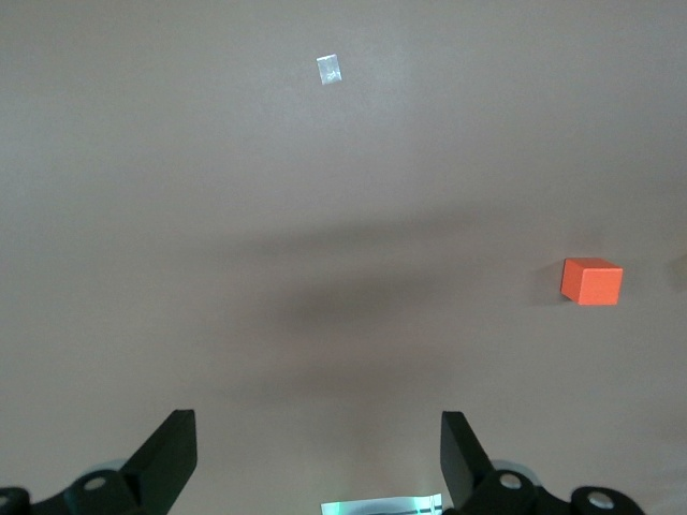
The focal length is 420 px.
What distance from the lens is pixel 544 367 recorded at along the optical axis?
1.966ft

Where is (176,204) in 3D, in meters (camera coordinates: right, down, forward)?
(-0.219, -0.074, 0.533)

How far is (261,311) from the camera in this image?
574mm

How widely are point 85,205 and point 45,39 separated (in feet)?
0.634

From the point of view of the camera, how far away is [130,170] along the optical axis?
1.708 ft

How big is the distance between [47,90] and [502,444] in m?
0.784

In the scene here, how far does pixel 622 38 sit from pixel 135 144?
0.595 meters

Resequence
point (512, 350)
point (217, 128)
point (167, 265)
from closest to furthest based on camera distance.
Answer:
point (217, 128), point (167, 265), point (512, 350)

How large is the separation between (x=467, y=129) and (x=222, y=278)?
0.369m

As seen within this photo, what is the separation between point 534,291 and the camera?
0.567m

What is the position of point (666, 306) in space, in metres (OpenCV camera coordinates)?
(0.444, 0.061, 0.574)

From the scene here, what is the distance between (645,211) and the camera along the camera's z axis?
21.17 inches

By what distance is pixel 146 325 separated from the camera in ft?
1.901

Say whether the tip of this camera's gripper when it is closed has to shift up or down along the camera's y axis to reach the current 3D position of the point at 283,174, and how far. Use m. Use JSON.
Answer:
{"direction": "up", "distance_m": 0.173}

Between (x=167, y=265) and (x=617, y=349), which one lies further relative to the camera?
(x=617, y=349)

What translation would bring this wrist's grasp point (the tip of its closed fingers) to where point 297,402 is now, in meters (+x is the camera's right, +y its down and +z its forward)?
(-0.062, 0.146, 0.450)

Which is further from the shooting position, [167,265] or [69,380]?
[69,380]

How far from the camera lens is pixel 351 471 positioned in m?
0.648

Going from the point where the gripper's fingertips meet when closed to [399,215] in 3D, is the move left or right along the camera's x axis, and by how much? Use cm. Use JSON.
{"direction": "right", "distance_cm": 7.9}

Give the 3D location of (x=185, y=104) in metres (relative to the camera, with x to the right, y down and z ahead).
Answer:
(-0.195, -0.191, 0.499)

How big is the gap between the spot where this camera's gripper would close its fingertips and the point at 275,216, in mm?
401

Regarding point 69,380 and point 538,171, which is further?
point 69,380

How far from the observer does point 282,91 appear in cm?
49.6

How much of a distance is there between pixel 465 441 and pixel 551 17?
0.524 metres

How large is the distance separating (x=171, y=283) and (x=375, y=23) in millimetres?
417

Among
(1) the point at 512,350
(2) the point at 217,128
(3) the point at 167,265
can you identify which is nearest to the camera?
(2) the point at 217,128

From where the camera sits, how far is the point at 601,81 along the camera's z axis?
0.494 metres
